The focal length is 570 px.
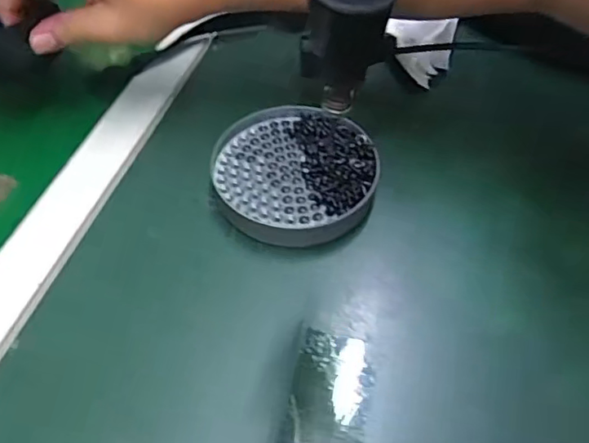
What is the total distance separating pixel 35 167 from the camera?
510mm

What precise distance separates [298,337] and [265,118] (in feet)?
0.573

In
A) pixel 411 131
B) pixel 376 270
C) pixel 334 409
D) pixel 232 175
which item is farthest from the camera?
pixel 411 131

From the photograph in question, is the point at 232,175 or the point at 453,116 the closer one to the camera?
the point at 232,175

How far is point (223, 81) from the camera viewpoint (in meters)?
0.479

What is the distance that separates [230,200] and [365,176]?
91mm

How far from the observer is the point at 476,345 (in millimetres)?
331

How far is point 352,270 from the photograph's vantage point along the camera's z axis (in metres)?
0.358

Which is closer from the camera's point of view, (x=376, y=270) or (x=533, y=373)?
(x=533, y=373)

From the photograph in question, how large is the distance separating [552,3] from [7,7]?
1.114 feet

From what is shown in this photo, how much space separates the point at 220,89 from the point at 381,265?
0.213m

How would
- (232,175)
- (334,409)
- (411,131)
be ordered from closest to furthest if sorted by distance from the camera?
(334,409) → (232,175) → (411,131)

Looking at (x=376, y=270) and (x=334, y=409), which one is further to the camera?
(x=376, y=270)

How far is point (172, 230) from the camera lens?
0.388m

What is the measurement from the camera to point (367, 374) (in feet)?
1.040

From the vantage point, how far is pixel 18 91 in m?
0.484

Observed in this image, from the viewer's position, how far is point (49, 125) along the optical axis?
0.500 meters

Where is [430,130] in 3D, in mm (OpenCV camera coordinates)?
(107, -72, 449)

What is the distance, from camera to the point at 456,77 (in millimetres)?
470

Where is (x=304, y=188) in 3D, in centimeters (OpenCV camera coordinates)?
(0.7, -2.2, 38.7)

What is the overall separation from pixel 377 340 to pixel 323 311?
3.6cm

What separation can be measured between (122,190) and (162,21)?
11.8 centimetres

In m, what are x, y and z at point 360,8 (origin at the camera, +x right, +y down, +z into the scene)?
(0.024, -0.077, 0.207)
